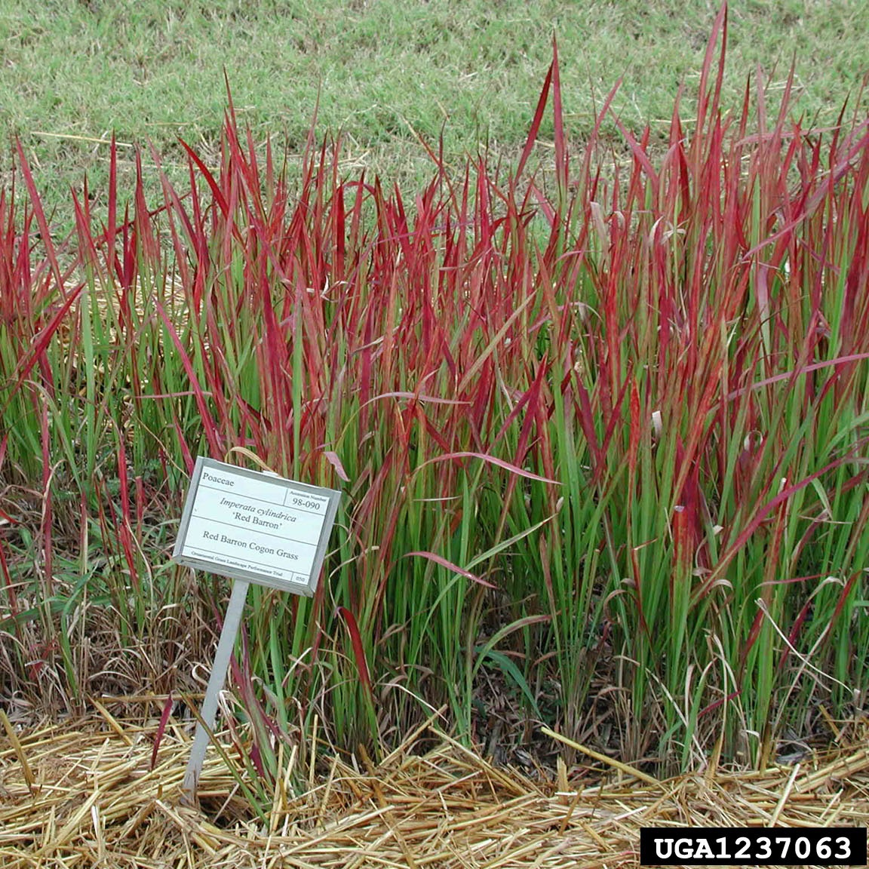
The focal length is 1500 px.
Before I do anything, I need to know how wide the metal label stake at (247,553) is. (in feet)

0.4

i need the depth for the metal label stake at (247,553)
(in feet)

4.5

